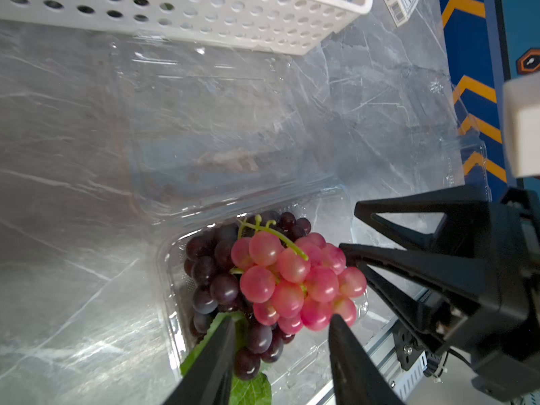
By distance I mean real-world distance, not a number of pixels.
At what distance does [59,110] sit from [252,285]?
165 millimetres

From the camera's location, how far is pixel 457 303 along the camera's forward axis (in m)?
0.110

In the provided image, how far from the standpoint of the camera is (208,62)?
20.5cm

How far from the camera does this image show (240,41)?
7.95 inches

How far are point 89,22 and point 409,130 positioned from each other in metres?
0.407

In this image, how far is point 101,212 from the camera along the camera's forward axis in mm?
166

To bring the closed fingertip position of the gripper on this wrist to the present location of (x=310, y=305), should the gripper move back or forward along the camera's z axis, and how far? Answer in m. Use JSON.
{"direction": "forward", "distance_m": 0.033}

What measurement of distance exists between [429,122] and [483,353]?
15.53 inches

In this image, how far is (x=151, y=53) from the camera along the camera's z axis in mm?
183

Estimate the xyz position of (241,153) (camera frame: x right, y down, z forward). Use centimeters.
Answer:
(-2.7, -4.4, 21.8)

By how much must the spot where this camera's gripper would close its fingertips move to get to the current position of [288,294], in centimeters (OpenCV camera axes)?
(0.4, -0.2, 2.9)

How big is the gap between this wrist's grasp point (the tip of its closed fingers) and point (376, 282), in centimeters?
8.4

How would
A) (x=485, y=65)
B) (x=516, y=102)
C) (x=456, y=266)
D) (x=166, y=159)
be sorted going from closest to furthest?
(x=516, y=102), (x=456, y=266), (x=166, y=159), (x=485, y=65)

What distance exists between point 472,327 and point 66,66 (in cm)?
28.1

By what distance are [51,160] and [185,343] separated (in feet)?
0.509

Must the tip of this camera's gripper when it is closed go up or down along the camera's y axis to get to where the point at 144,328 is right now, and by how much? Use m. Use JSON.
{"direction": "down", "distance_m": 0.039}

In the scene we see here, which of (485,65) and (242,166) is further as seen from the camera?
(485,65)

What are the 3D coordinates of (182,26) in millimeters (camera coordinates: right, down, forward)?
(-65, -124, 172)

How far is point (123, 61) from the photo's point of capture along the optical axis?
0.570 ft

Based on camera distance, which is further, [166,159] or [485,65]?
[485,65]

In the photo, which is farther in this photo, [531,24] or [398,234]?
[531,24]

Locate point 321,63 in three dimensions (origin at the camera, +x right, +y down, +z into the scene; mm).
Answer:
(64, -159, 271)

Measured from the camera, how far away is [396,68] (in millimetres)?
346

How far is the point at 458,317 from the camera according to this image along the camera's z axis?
4.43 inches

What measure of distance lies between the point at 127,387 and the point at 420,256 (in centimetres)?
21.6

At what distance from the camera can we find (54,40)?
15.6cm

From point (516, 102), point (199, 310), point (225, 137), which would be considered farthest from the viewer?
point (225, 137)
